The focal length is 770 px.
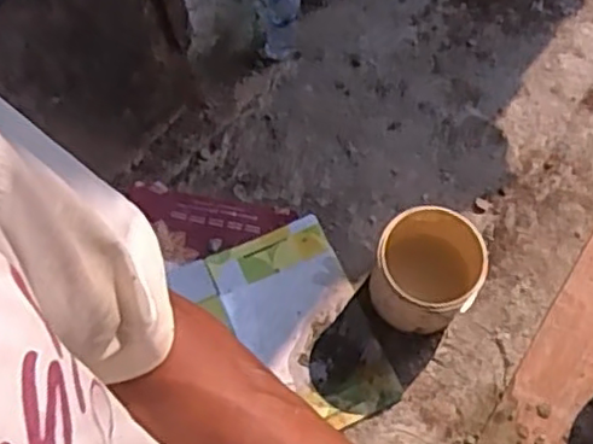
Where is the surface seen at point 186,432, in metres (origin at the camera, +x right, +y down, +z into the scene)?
(-0.058, 0.111, 0.417)

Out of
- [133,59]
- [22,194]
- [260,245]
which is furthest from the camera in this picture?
[260,245]

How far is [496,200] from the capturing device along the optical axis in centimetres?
145.3

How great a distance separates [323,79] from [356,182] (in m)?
0.243

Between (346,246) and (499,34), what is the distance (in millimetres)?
577

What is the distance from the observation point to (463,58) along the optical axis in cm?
156.3

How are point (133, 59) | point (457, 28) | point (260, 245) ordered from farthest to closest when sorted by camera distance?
point (457, 28), point (260, 245), point (133, 59)

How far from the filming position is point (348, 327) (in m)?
1.402

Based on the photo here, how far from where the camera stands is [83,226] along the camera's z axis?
1.213 ft

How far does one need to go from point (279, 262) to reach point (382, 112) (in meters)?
0.377

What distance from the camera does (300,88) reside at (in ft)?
5.086

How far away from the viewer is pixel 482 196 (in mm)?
1450

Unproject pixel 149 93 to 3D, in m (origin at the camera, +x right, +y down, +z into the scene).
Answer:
(-0.262, -0.229, 1.374)

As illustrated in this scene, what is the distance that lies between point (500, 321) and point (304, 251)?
0.377 meters

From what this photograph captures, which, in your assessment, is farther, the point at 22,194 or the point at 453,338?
the point at 453,338

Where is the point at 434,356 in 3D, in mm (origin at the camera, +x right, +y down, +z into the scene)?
(243, 237, 1353)

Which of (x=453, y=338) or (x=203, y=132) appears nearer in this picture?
(x=453, y=338)

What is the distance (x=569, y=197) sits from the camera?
1454 millimetres

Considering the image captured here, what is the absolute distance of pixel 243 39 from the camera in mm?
1553

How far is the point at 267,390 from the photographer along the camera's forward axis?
1.380ft

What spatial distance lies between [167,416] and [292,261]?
992 mm

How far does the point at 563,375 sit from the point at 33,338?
1205mm
